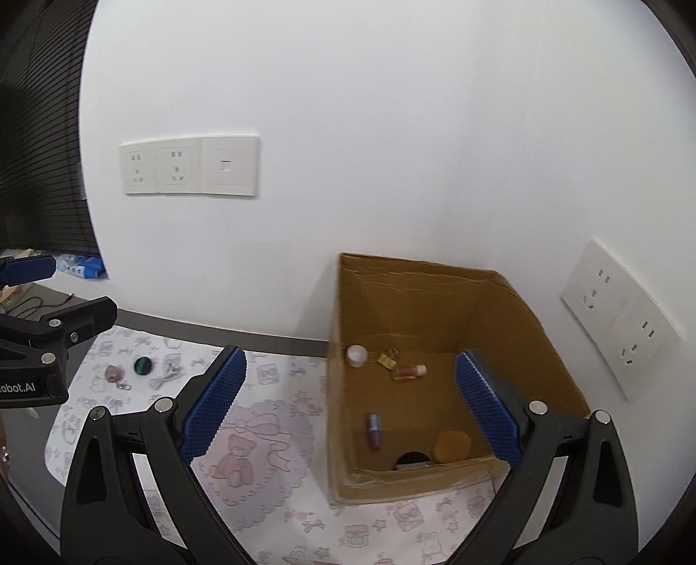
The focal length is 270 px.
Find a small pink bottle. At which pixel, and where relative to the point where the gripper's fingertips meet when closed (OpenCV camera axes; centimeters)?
(409, 370), offset (10.5, 13.2, 31.7)

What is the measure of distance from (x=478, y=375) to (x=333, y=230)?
0.329 m

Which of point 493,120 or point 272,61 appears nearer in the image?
point 272,61

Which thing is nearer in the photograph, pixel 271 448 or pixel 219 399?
pixel 219 399

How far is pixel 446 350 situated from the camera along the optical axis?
51.1 centimetres

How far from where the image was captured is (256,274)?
1.420 ft

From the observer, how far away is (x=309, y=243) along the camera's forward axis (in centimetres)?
40.4

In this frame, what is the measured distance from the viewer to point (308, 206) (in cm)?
36.9

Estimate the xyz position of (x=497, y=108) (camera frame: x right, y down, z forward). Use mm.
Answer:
(209, -235, 281)

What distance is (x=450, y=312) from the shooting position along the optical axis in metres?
0.456

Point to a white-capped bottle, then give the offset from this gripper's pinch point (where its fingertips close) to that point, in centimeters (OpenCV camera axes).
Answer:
[357, 355], offset (1.3, 10.5, 32.8)

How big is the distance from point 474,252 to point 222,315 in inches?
19.02

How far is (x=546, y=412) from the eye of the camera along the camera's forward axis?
0.061m

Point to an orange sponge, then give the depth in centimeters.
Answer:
[453, 446], 33.3 centimeters

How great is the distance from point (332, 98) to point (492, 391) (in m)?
0.339

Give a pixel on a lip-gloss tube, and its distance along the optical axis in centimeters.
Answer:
(374, 430), 35.3 centimeters

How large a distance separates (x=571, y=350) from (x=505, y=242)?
0.728 feet

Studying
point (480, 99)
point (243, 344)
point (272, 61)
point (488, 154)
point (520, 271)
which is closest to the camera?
point (272, 61)

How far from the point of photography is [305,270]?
1.419 feet

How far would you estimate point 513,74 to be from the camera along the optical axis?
0.244 metres

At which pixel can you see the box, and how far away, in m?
(435, 304), 0.446 m

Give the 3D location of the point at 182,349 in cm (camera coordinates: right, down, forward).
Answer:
(-32.8, 14.6, 44.1)
